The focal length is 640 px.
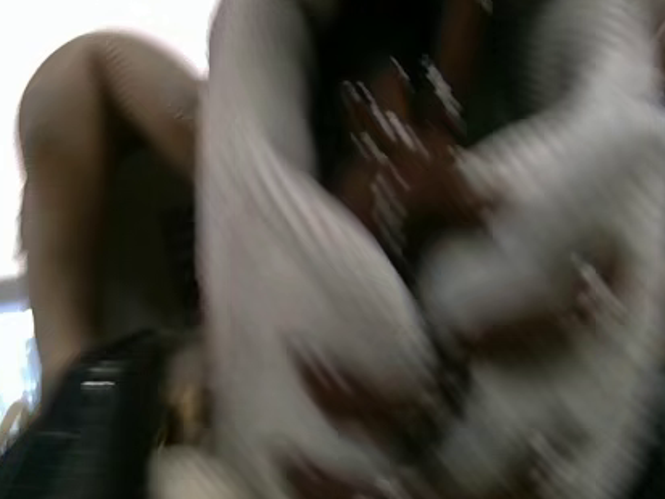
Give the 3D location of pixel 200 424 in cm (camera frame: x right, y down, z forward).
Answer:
(-1.7, 2.2, 7.8)

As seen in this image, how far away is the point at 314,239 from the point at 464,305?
15 mm

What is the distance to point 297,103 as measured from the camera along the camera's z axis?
0.068 m

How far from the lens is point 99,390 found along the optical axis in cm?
7.4

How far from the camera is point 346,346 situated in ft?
0.200

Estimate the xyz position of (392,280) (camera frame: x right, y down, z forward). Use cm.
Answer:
(0.6, 0.3, 6.1)

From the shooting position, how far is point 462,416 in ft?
0.204

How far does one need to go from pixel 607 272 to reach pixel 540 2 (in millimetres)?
29

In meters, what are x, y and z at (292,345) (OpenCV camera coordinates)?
(-0.004, 0.010, 0.064)

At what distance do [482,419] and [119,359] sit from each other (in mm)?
48

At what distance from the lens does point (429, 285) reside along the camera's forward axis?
6.2 cm

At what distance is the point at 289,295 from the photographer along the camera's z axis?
0.063 m

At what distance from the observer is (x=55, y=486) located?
0.204 feet

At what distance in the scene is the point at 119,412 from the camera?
7.2cm

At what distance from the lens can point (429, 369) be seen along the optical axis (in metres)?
0.061

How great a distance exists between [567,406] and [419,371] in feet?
0.049

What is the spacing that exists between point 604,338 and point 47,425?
59mm

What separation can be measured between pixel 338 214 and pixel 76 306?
2.35 inches
